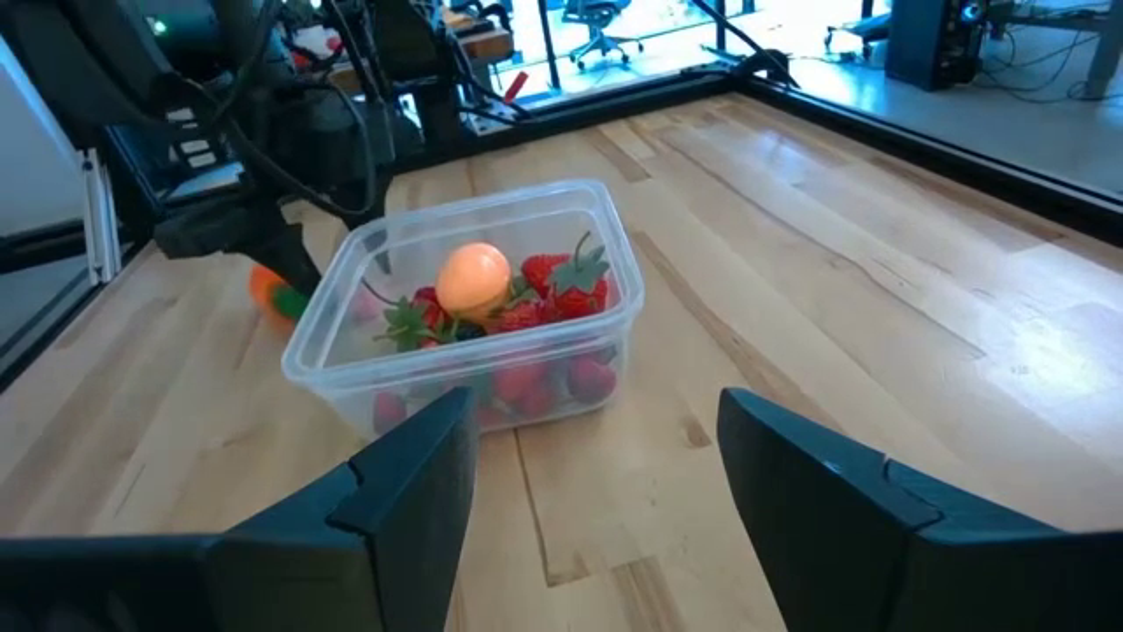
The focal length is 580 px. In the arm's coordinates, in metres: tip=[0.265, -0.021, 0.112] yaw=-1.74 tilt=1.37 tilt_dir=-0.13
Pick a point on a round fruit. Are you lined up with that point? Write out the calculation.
Round fruit: at (472, 278)
Spot straight below the gripper: below the picture
Error right in the picture ~ -0.067 m
Error up in the picture ~ 0.179 m
Picture right, in the arm's axes = (cos(yaw), sin(yaw)) = (cos(-1.74), sin(-1.74)) = (-0.168, -0.986)
Picture up, in the arm's axes = (-sin(yaw), cos(yaw)) = (0.986, -0.168)
Move = error right * picture right + error up * picture up = -0.067 * (-0.168, -0.986) + 0.179 * (0.986, -0.168) = (0.188, 0.036) m
New position = tip + move = (0.265, -0.021) + (0.188, 0.036) = (0.453, 0.015) m
Distance to move = sqrt(0.188**2 + 0.036**2) = 0.191 m
Lined up (within 0.02 m)? 0.191 >= 0.02, so no
